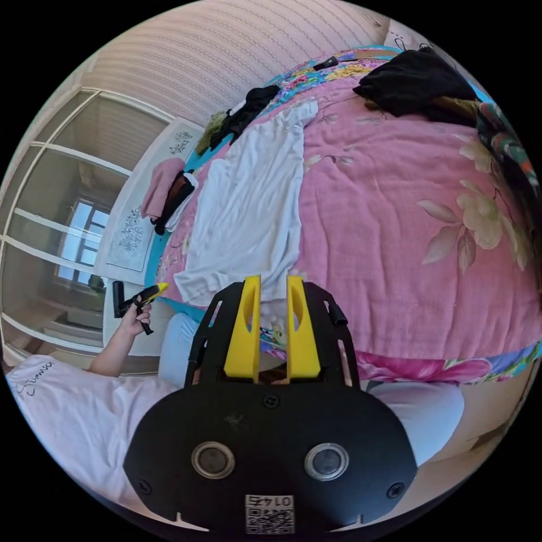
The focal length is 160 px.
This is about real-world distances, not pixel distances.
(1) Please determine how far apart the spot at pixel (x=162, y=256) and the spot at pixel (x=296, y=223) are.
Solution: 689 millimeters or so.
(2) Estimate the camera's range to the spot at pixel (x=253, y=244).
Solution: Roughly 253 millimeters from the viewpoint.
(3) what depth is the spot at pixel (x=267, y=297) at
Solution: 211 millimeters.
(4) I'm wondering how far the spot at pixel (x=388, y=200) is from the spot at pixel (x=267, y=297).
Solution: Around 191 millimeters.
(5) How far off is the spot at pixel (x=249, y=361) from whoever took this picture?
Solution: It's about 63 millimeters away.
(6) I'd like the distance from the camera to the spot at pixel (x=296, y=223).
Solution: 204 millimeters or so.
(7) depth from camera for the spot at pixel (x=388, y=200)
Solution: That's 132 millimeters.
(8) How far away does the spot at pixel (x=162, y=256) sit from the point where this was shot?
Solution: Around 641 millimeters.
